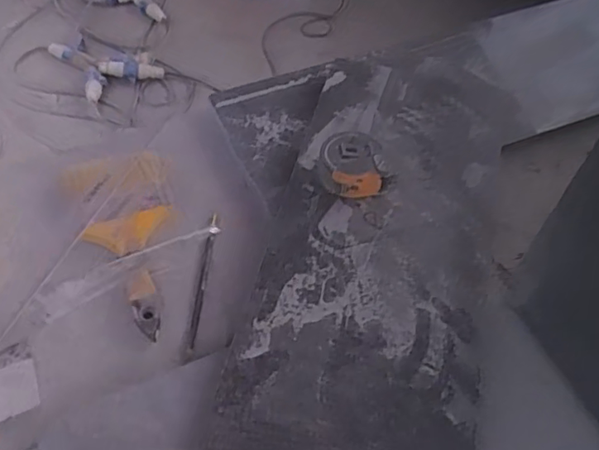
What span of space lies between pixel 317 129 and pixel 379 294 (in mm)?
232

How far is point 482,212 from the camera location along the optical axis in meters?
0.615

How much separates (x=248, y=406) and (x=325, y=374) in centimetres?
7.1

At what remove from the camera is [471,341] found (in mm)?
519

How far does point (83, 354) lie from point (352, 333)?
25.9 cm

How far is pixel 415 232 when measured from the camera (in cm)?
59.2

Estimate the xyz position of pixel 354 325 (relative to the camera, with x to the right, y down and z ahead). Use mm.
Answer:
(51, 93, 528)

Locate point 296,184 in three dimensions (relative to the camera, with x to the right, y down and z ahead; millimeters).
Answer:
(-3, -45, 633)

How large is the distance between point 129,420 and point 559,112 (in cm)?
60.7

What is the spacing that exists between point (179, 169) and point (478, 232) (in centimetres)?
36.3

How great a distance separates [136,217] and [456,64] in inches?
18.32

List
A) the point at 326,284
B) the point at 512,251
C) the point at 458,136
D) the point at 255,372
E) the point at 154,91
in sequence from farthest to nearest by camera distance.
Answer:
the point at 154,91 → the point at 458,136 → the point at 512,251 → the point at 326,284 → the point at 255,372

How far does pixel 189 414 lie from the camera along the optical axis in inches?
18.99

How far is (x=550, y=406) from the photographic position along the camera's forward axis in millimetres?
542

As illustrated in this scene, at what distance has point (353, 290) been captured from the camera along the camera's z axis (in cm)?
54.8

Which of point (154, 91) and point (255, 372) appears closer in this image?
point (255, 372)

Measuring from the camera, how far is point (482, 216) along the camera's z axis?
612 mm

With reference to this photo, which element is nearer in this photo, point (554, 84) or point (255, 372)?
point (255, 372)

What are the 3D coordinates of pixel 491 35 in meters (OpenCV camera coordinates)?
(0.269, -0.267, 0.804)

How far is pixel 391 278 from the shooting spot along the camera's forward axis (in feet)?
1.828

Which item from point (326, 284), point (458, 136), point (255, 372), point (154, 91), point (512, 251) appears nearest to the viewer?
point (255, 372)

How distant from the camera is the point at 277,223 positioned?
1.992ft

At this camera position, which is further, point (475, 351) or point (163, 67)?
point (163, 67)
